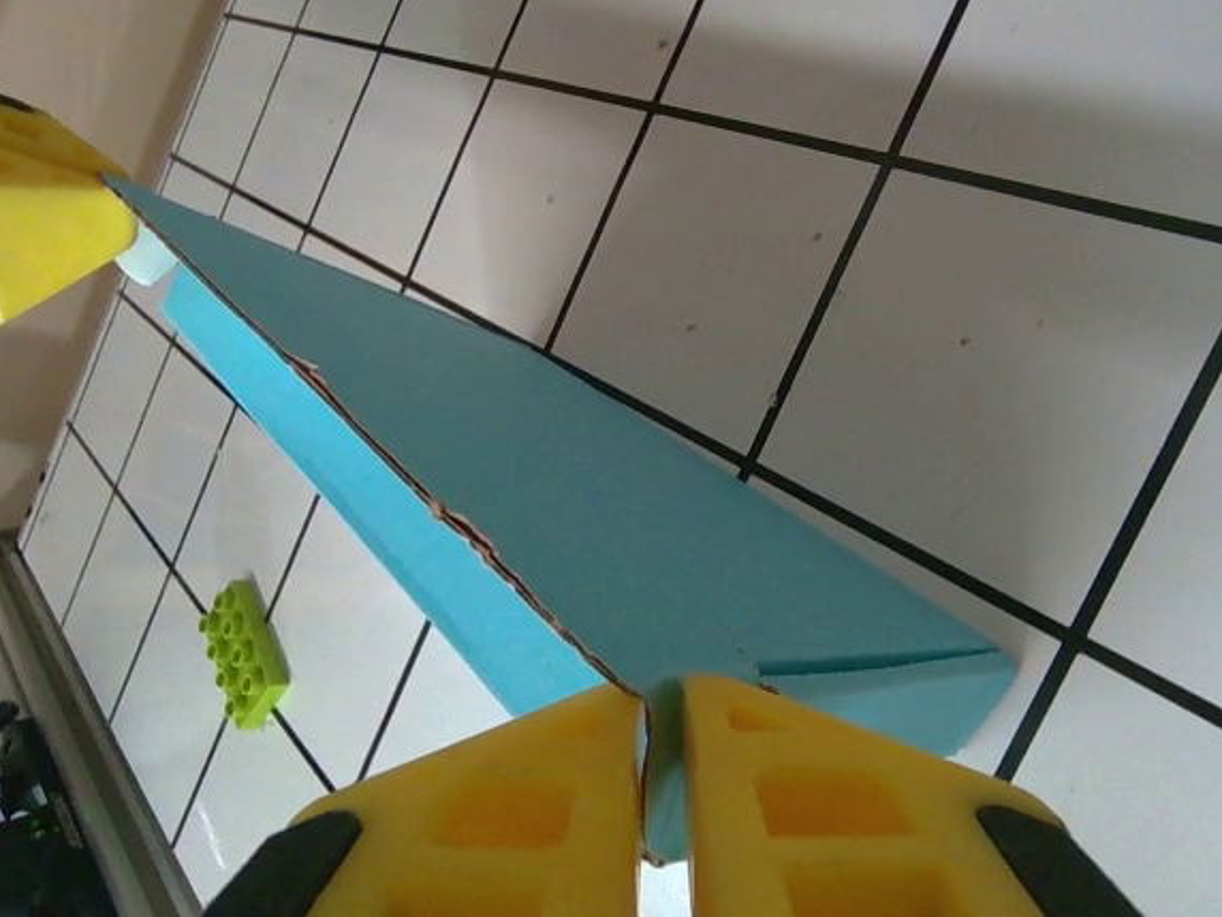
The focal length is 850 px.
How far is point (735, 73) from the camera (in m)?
0.290
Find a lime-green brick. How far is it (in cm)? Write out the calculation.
Position in the image: (242, 648)
Opposite edges: (224, 589), (264, 719)
Apparent size = sqrt((264 - 224)**2 + (719 - 589)**2) = 136 px
Physical size ~ 6.5 cm
Distance from the camera = focal length * physical size / apparent size = 850 * 6.5 / 136 = 40.6 cm
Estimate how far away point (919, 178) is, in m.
0.243
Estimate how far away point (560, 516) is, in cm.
13.9
